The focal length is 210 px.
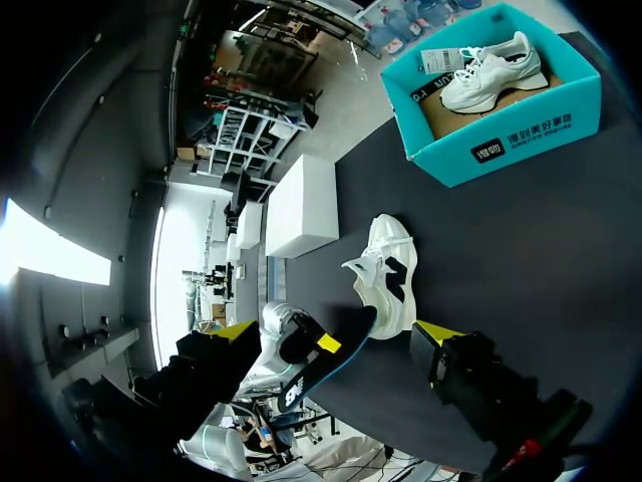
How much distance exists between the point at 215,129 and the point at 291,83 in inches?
87.21

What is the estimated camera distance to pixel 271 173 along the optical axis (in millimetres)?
4274

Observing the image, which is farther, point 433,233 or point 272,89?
point 272,89

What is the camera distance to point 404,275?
1.442ft

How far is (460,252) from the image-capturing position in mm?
366

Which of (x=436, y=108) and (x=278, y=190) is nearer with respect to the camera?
(x=436, y=108)

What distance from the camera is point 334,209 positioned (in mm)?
720

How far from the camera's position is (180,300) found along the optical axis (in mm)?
3407

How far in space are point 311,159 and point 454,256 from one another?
22.76 inches

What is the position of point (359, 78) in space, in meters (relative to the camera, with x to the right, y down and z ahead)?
(0.293, -2.119, 2.020)

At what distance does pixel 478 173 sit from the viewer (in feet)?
1.05

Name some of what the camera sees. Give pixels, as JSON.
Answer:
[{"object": "teal shoebox", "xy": [523, 131]}]

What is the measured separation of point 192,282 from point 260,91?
2.99 metres

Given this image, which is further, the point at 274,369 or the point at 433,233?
the point at 274,369

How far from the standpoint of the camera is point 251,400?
1.79 m

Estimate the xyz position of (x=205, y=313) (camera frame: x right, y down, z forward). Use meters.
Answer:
(-2.666, 1.351, 3.538)

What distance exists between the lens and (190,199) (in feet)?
12.83

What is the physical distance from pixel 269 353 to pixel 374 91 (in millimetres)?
2401
